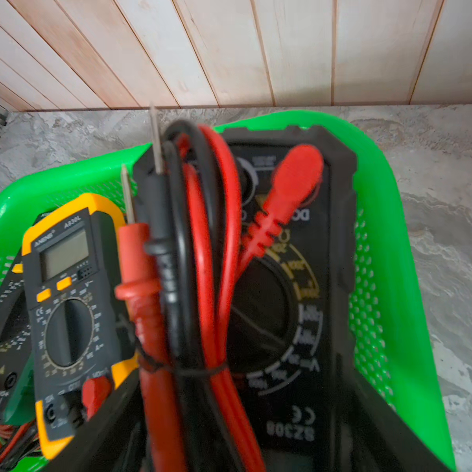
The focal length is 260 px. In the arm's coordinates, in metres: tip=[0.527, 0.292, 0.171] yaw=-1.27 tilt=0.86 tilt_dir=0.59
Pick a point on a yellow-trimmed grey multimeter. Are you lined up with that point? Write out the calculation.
Yellow-trimmed grey multimeter: at (83, 341)
Where the gripper would land, going straight down: (301, 356)
Error right in the picture ≈ -0.108 m
Error up in the picture ≈ 0.010 m
Picture right, in the arm's axes = (cos(yaw), sin(yaw)) = (cos(-1.27), sin(-1.27)) = (0.296, -0.955)
Picture up, in the arm's axes = (-sin(yaw), cos(yaw)) = (0.955, 0.296)
Move = error right × picture right + error up × picture up = -0.108 × (0.296, -0.955) + 0.010 × (0.955, 0.296) = (-0.022, 0.106) m
Target = tip + move = (0.527, 0.292) + (-0.022, 0.106) = (0.505, 0.398) m
Distance to move = √((-0.022)² + 0.106²) = 0.108 m
Lined up (within 0.02 m)? 0.108 ≥ 0.02, so no
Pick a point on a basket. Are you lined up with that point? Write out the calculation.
Basket: at (387, 318)
Where the gripper would land, going straight down: (301, 356)
Error right in the picture ≈ 0.059 m
Error up in the picture ≈ 0.024 m
Picture right, in the arm's axes = (cos(yaw), sin(yaw)) = (cos(-1.27), sin(-1.27)) = (0.296, -0.955)
Picture up, in the arm's axes = (-sin(yaw), cos(yaw)) = (0.955, 0.296)
Move = error right × picture right + error up × picture up = 0.059 × (0.296, -0.955) + 0.024 × (0.955, 0.296) = (0.040, -0.049) m
Target = tip + move = (0.527, 0.292) + (0.040, -0.049) = (0.567, 0.243) m
Distance to move = √(0.040² + (-0.049)²) = 0.063 m
Lined up (within 0.02 m)? 0.063 ≥ 0.02, so no
